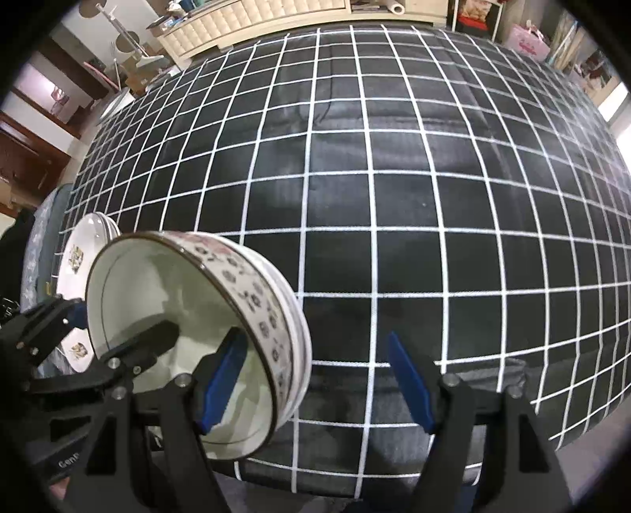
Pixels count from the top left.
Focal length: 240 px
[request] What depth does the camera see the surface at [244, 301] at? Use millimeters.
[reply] Maybe 68mm.
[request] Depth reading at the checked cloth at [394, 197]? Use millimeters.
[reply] 167mm, roughly.
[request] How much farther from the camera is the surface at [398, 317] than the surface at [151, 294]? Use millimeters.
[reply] About 44mm.
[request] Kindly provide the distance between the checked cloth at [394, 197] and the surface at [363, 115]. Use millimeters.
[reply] It's about 91mm.
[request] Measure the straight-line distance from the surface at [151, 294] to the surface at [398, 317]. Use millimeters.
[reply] Roughly 151mm in a straight line.
